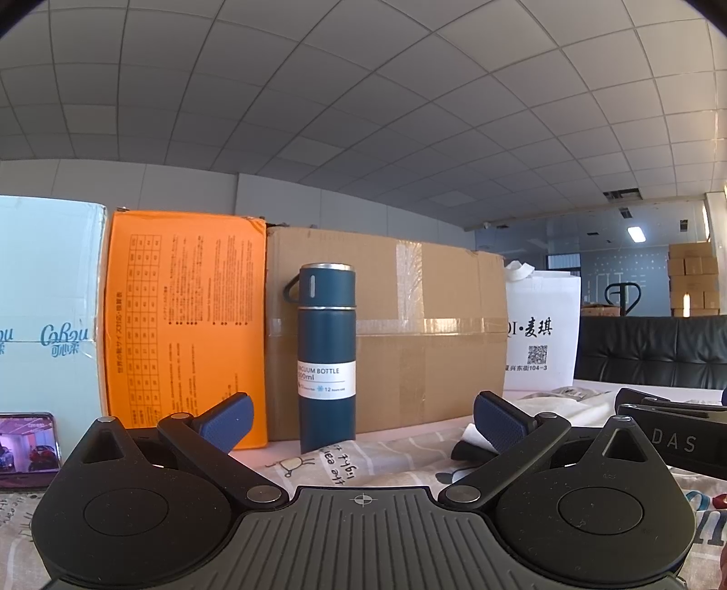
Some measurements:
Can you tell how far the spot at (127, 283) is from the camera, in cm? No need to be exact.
around 32 centimeters
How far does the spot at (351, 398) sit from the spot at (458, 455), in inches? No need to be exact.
around 5 inches
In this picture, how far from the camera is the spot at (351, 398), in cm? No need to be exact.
around 37 centimeters
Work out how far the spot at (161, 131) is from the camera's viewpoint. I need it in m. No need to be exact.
around 2.50 meters
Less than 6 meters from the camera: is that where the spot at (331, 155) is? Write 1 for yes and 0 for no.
1
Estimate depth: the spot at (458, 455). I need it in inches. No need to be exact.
around 11 inches
